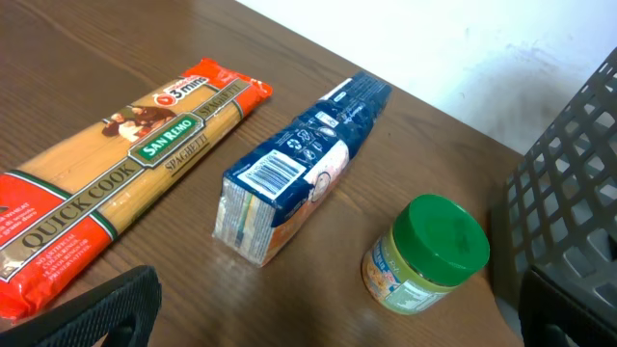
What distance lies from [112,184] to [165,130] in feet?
0.232

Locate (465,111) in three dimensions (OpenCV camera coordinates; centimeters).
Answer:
(27.9, -11.4, 56.2)

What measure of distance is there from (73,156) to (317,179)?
18.4 centimetres

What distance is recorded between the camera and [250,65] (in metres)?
0.471

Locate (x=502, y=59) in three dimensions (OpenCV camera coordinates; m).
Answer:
(0.303, -0.182, 0.489)

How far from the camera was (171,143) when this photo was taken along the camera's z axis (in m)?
0.269

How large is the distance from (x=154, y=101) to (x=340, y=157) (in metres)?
0.187

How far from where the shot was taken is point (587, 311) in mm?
64

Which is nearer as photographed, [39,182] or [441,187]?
[39,182]

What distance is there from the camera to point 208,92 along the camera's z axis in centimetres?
33.2

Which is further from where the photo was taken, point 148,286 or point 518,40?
point 518,40

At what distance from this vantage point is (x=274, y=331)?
22.0 cm

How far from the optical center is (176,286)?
220 millimetres

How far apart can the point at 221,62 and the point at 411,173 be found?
0.308m

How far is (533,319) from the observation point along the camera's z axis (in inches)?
3.15

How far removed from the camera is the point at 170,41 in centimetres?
44.4

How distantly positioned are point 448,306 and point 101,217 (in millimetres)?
292

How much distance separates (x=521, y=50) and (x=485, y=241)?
15.34 inches

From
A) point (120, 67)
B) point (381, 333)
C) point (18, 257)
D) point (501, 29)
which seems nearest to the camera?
point (18, 257)

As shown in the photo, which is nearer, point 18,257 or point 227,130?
point 18,257

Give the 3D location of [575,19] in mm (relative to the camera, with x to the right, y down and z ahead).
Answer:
(365, -213, 428)

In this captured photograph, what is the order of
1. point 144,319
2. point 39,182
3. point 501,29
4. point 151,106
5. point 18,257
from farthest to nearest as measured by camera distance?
1. point 501,29
2. point 151,106
3. point 39,182
4. point 18,257
5. point 144,319

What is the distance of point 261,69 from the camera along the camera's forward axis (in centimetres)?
47.1
